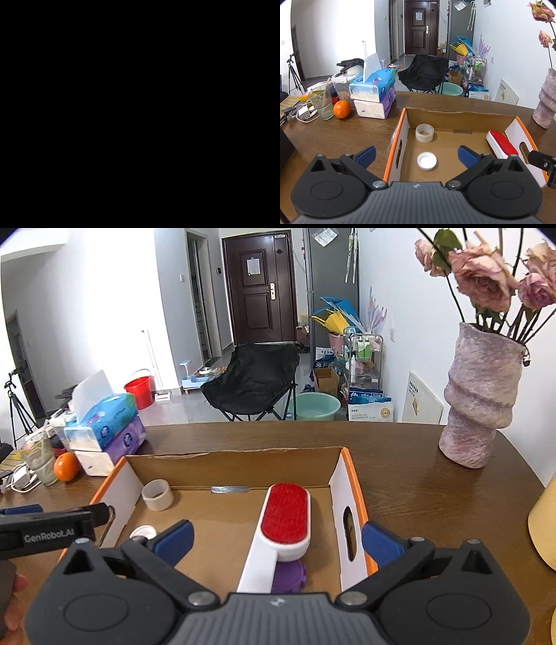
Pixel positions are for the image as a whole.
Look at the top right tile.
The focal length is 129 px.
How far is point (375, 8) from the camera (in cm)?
178.7
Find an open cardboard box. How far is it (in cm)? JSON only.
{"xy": [452, 119], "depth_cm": 32.6}
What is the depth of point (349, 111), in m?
0.392
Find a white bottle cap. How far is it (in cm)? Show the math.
Pixel: (427, 161)
Edge pixels: (417, 161), (437, 161)
Size in the image = 437 − 417 = 20 px
True size ≈ 4.2 cm
Distance = focal length × true size / size in the image = 129 × 4.2 / 20 = 27.1 cm
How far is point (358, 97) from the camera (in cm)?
34.6
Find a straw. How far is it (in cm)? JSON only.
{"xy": [324, 92], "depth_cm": 34.5}
